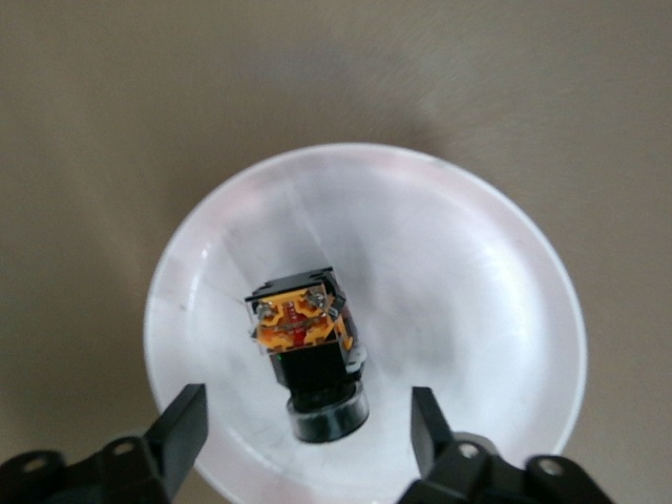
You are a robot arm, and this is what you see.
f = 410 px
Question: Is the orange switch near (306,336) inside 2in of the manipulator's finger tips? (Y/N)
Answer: Y.

